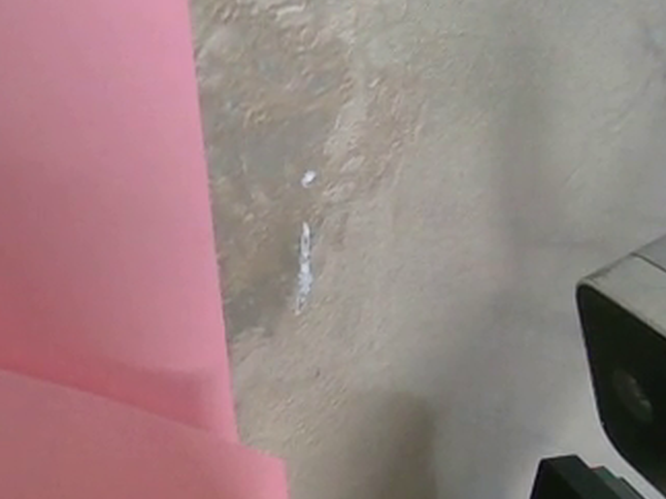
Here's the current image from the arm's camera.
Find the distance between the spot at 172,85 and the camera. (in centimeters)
7.9 centimeters
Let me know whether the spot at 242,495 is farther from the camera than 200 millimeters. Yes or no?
no
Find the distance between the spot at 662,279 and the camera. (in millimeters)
133 millimeters
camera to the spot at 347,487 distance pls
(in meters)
0.135 meters
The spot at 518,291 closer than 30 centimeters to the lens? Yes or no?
yes
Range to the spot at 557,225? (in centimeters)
18.9 centimeters
